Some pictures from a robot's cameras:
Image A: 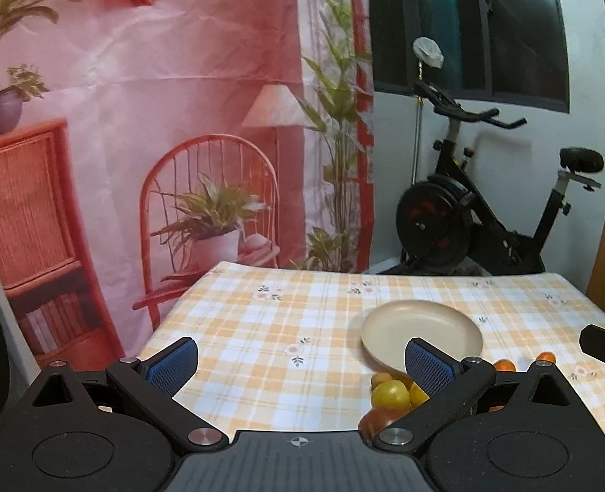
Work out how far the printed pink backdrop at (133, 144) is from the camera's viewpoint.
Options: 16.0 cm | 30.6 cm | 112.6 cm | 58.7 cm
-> 58.7 cm
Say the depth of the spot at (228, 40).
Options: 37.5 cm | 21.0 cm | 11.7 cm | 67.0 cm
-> 67.0 cm
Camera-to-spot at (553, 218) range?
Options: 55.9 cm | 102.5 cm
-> 102.5 cm
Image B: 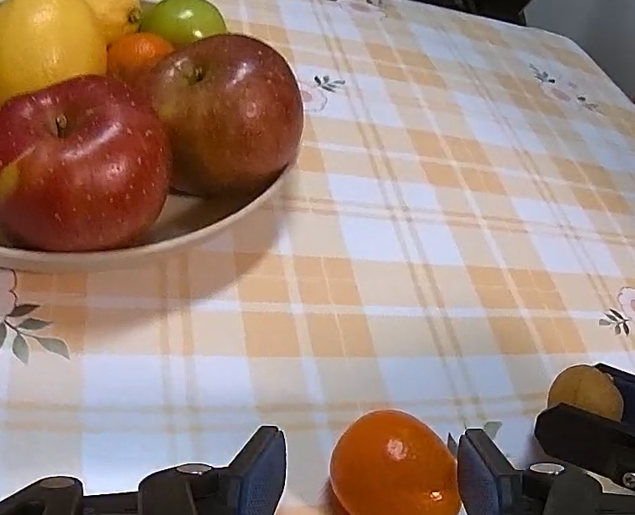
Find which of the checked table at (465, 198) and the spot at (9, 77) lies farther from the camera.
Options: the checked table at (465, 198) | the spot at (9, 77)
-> the checked table at (465, 198)
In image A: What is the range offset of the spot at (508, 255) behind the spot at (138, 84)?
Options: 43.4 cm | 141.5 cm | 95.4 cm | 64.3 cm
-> 64.3 cm
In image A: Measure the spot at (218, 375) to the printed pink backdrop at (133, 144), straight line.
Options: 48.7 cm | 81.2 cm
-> 48.7 cm
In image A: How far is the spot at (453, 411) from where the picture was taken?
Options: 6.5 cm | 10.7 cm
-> 6.5 cm
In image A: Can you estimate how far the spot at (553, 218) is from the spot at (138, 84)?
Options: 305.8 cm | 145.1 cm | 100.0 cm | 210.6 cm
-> 145.1 cm
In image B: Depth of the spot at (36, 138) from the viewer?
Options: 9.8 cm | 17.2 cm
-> 17.2 cm
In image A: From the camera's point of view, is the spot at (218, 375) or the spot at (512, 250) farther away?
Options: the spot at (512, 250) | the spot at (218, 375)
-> the spot at (512, 250)
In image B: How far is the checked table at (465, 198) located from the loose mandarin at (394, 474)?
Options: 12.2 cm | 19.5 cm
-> 19.5 cm
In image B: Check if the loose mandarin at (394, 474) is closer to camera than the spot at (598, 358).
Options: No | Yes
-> Yes
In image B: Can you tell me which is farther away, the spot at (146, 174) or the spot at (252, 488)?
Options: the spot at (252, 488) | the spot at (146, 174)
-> the spot at (146, 174)
